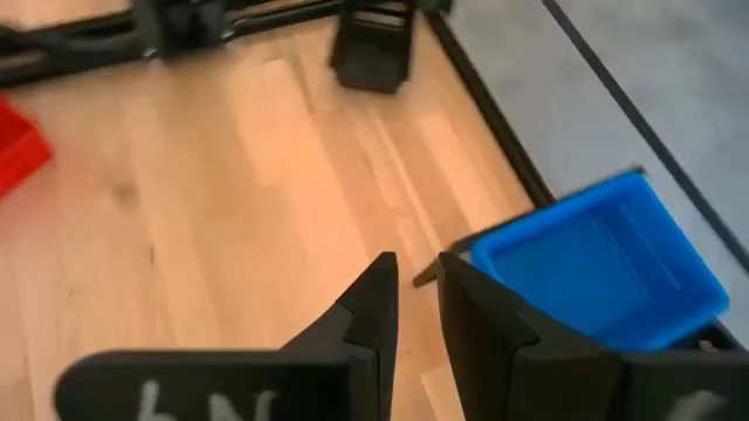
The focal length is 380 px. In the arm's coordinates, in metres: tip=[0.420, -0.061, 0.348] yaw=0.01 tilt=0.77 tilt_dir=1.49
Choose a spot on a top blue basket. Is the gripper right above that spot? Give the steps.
Top blue basket: pixel (591, 263)
Spot straight below the gripper: (358, 348)
Offset right in the picture ≈ 0.192 m
Offset up in the picture ≈ 0.060 m
Picture right, in the arm's axes = (cos(yaw), sin(yaw)) = (cos(0.01), sin(0.01)) = (1.000, 0.010)
Picture up, in the arm's axes = (-sin(yaw), cos(yaw)) = (-0.010, 1.000)
Move = offset right × picture right + offset up × picture up = 0.192 × (1.000, 0.010) + 0.060 × (-0.010, 1.000) = (0.191, 0.062) m
Goal = tip + move = (0.420, -0.061) + (0.191, 0.062) = (0.611, 0.001) m
Length of the move = √(0.191² + 0.062²) = 0.201 m
Lined up (within 0.02 m)? 0.201 ≥ 0.02, so no
